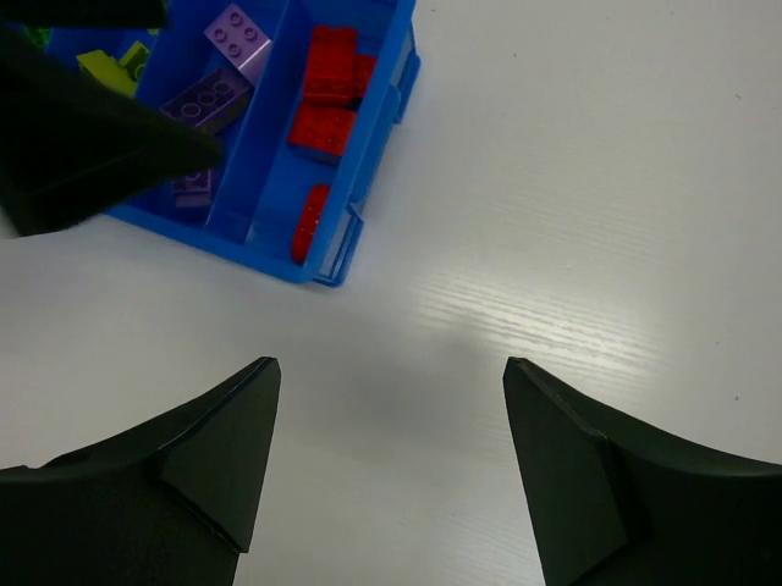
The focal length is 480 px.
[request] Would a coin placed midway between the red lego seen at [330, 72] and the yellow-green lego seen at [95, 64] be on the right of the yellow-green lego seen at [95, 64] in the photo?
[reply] yes
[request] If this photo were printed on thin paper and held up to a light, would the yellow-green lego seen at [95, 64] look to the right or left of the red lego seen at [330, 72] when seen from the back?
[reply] right
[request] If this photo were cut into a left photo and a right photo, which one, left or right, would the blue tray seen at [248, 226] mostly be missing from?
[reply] right
